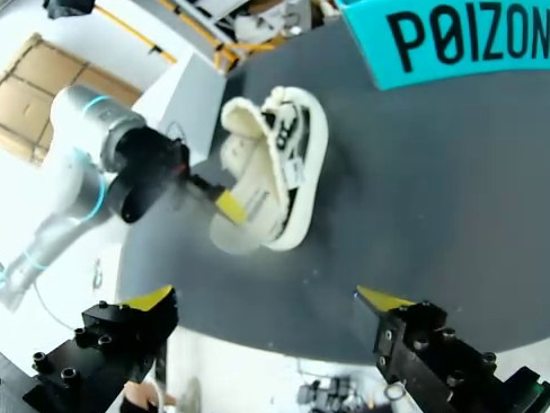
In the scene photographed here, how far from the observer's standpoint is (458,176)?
22.0 centimetres

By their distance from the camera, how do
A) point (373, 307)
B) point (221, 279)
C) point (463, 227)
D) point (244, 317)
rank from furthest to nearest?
1. point (221, 279)
2. point (244, 317)
3. point (463, 227)
4. point (373, 307)

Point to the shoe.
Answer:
(272, 167)

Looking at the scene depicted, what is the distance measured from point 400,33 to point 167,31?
222.6 centimetres

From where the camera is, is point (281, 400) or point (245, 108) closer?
point (245, 108)

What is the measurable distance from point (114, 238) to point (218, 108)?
4.072 feet

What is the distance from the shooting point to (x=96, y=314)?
62 mm

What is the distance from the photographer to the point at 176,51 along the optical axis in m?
1.796

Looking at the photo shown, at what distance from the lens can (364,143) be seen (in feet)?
1.016

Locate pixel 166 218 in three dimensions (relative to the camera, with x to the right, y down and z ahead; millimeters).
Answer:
(-266, 28, 544)

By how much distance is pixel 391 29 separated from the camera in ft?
0.698

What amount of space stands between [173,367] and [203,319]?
146.7 centimetres

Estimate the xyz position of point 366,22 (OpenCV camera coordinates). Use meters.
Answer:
(0.115, -0.225, 0.212)

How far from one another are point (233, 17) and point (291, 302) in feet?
9.015

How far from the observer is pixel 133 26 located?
1.407 meters

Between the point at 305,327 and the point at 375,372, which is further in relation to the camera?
the point at 375,372

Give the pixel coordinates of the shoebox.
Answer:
(458, 26)

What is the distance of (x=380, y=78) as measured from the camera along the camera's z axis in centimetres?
29.6

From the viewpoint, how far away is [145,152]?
0.801 ft
